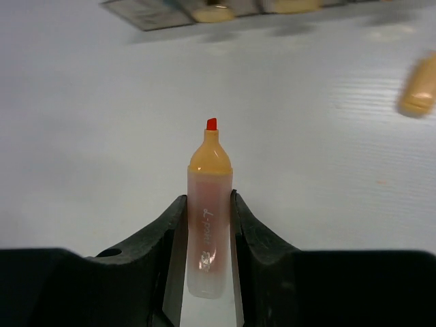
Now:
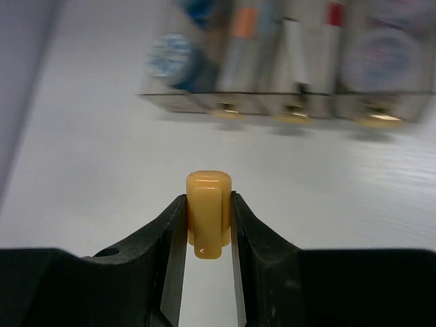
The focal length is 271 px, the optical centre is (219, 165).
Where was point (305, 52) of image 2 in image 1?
out of view
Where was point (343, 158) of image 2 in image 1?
[362, 49]
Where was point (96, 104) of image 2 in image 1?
[49, 39]
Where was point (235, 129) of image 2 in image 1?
[227, 38]
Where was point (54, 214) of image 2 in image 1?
[24, 176]
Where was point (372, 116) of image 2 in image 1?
out of view
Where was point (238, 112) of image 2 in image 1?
[231, 11]
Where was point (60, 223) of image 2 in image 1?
[34, 185]
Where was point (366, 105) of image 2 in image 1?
out of view
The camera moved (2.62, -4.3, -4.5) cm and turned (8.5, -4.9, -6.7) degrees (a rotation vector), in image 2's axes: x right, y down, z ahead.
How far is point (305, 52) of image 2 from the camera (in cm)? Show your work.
Same point in image 1: out of view, so can't triangulate
Depth ≈ 31.5 cm
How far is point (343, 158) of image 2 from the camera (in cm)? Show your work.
Same point in image 1: (362, 49)
Lens distortion: small
Corrected for the turn = (362, 49) rotated by (-8.5, 4.9, 6.7) degrees = (396, 108)
Shift in x = 396 - 343 = 53 px
Pixels from centre = 396 - 219 = 177 px
Depth = (focal length * move right - pixels from centre * move ahead) / shift = (271 * 2.62 - 177 * (-4.5)) / 53 = (710.02 - (-796.5)) / 53 = 1506.52 / 53 = 28.4 cm
